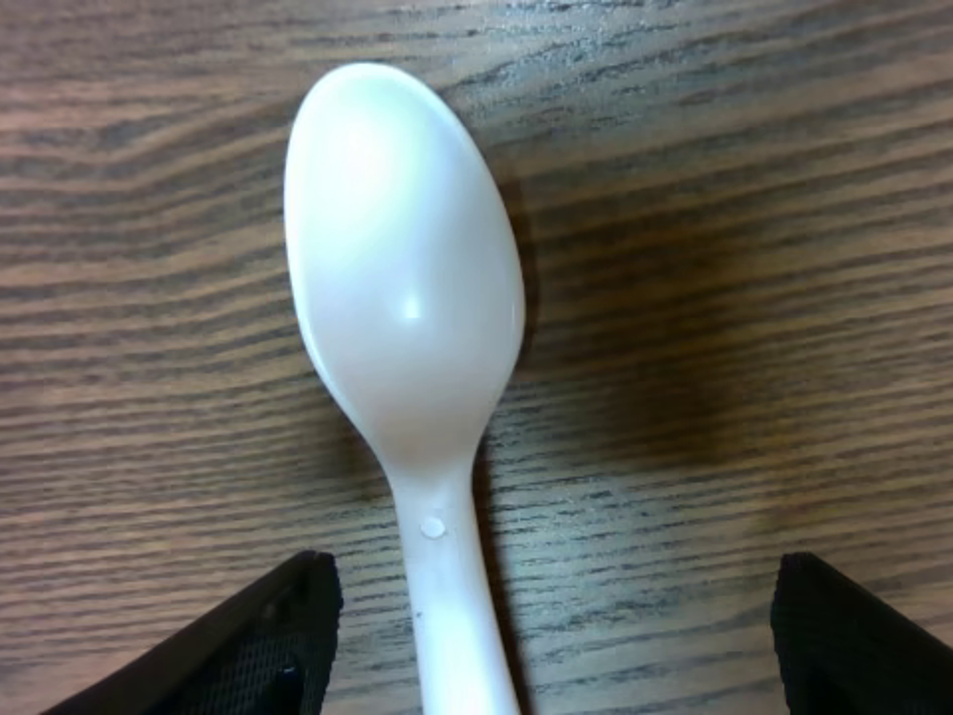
offset fingertips→the white spoon, gripper frame, all three axes
Report lengths in centimeters. Positive means right and down and forward.
-1.9, -4.2, 1.1
